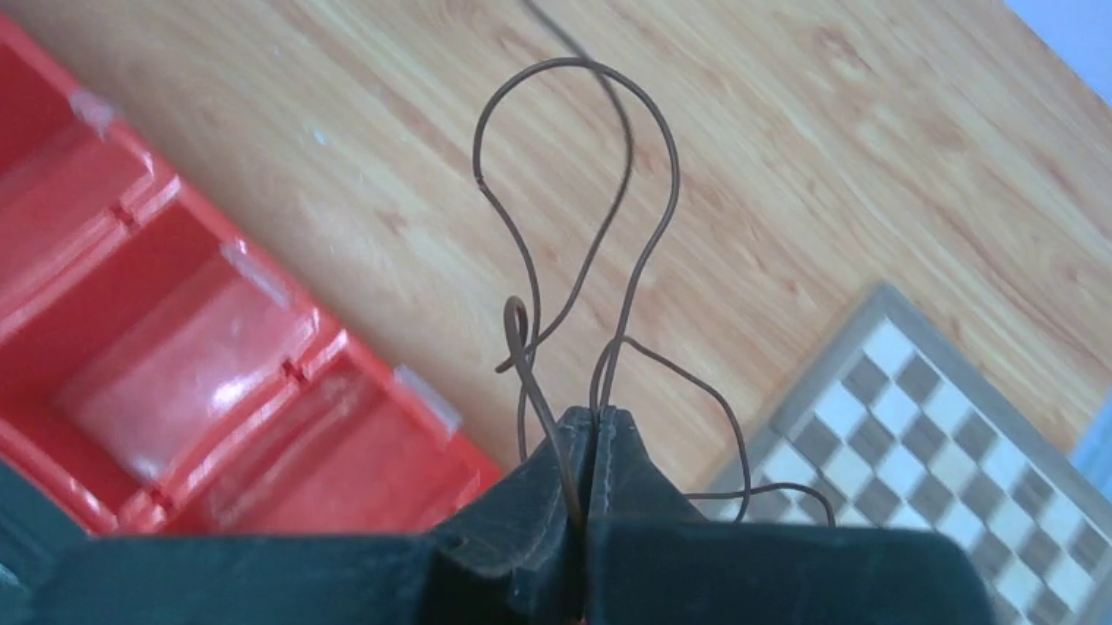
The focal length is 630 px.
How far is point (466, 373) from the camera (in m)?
0.43
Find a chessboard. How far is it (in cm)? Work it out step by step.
Pixel: (893, 432)
Edges: (807, 372), (1100, 620)
Span in the image = √((1100 − 807)² + (620 − 372)²) = 384 px
Physical span ≈ 29.0 cm
Depth = focal length × physical span ÷ span in the image = 630 × 29.0 ÷ 384 = 47.6 cm
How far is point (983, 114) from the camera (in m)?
0.52
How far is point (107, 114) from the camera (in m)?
0.33
